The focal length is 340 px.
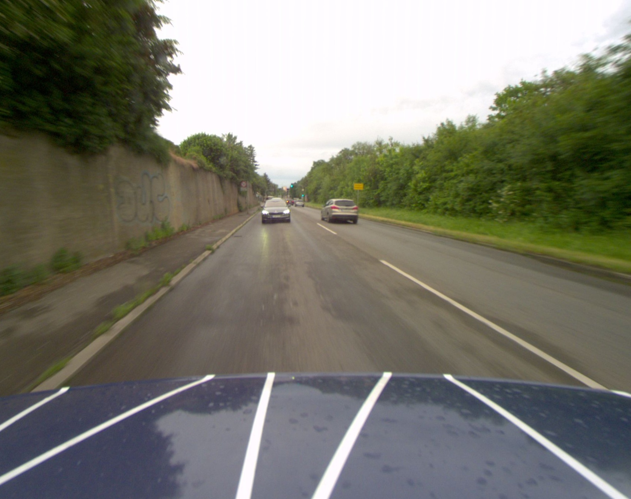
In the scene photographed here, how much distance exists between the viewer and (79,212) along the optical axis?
6.70m

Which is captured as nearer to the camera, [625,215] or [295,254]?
[295,254]

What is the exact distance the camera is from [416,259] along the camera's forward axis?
9.75 m

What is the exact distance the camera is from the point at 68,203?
6.32 m

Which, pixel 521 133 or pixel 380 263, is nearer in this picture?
pixel 380 263

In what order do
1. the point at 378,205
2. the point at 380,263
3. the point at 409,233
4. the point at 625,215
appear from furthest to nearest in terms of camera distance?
the point at 378,205
the point at 409,233
the point at 625,215
the point at 380,263

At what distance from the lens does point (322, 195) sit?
76.6 m

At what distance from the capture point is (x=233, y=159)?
30.6 m

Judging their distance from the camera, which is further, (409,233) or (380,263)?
(409,233)

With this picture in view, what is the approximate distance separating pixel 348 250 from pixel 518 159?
1211cm

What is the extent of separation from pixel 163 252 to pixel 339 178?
175ft

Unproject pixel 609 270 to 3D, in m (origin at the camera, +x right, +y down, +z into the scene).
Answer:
(6.23, 0.35, 8.45)

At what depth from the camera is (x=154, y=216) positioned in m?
11.1

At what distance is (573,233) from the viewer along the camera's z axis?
13670 mm

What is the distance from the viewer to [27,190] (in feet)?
17.0

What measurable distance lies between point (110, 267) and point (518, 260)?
1052cm

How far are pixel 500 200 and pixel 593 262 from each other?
31.0 feet

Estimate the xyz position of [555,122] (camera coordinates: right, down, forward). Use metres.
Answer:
(9.30, -5.06, 14.26)

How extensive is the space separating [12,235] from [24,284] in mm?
798

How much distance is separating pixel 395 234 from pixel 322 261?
8009 millimetres

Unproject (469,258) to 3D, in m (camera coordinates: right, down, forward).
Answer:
(4.19, 0.17, 10.34)

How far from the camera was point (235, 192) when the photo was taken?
3500 cm

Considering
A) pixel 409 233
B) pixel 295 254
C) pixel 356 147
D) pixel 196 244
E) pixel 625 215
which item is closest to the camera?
pixel 295 254
